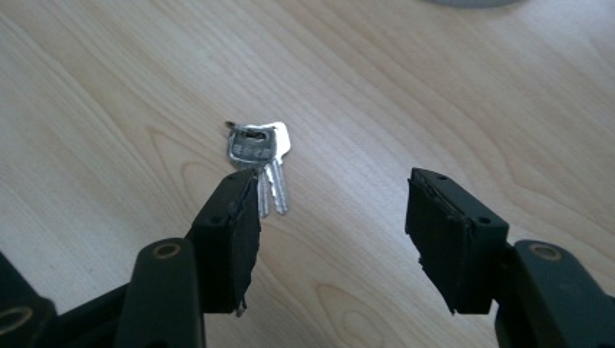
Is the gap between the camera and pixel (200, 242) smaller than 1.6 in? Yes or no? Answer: no
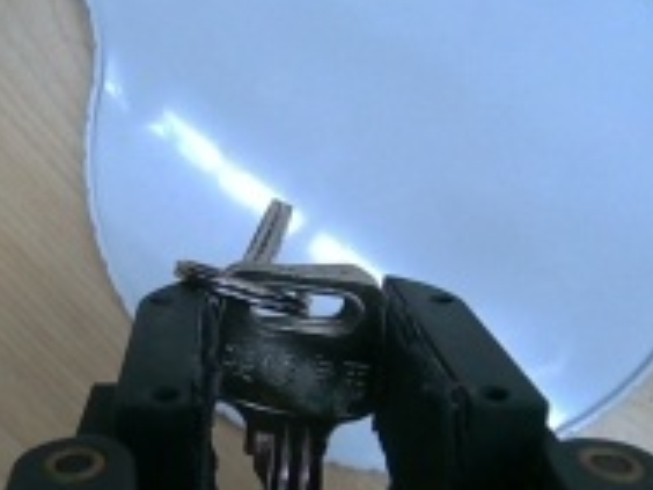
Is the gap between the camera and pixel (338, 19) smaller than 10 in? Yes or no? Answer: yes
